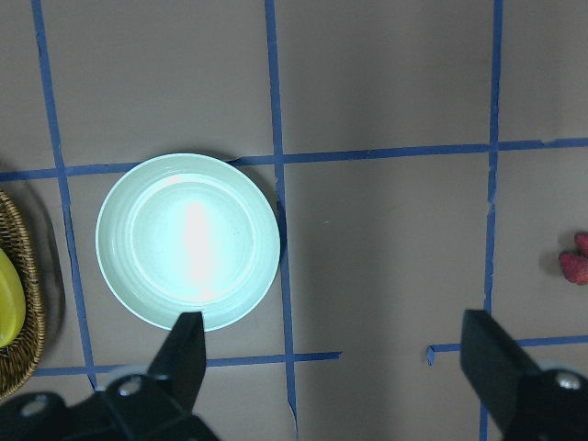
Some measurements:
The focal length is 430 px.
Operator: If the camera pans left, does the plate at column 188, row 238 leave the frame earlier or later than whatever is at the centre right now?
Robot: Later.
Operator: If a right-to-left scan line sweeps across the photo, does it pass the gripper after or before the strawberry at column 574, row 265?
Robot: After.
